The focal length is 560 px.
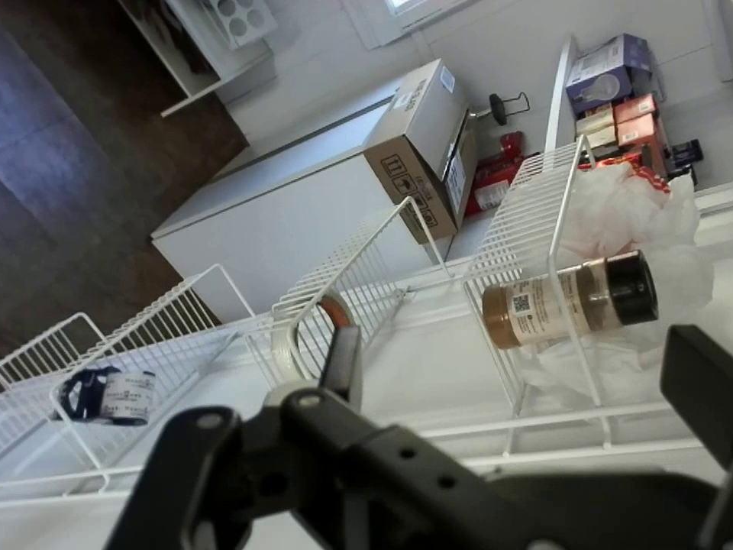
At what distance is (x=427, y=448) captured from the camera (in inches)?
3.64

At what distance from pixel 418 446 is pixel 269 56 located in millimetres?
1912

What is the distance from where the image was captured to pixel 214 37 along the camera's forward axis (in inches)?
64.62

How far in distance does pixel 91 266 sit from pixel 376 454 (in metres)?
1.58

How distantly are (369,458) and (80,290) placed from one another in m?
1.55

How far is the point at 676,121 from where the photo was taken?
134.3cm

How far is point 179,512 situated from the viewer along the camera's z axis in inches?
3.43

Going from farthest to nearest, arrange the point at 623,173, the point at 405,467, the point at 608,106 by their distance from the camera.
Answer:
the point at 608,106
the point at 623,173
the point at 405,467

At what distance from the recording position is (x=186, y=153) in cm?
184.4

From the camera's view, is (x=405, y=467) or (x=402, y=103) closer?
(x=405, y=467)

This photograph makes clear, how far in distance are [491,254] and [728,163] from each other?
3.256ft

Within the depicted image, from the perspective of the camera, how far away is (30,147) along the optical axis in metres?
1.45

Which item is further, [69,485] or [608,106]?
[608,106]

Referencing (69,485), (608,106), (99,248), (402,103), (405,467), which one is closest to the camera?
(405,467)

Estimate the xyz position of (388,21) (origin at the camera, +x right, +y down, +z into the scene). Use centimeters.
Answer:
(6.5, -73.2, 162.5)

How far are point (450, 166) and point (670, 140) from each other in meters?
0.55

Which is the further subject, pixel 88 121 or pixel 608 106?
pixel 88 121

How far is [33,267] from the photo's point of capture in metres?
1.39

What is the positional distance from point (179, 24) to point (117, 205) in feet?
1.82

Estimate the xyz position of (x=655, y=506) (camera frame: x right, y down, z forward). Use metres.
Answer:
(0.046, 0.037, 0.085)

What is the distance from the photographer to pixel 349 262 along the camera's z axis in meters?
0.48

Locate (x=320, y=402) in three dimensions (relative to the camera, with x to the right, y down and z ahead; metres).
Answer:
(-0.009, 0.026, 0.116)

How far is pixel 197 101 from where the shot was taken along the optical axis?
6.309ft
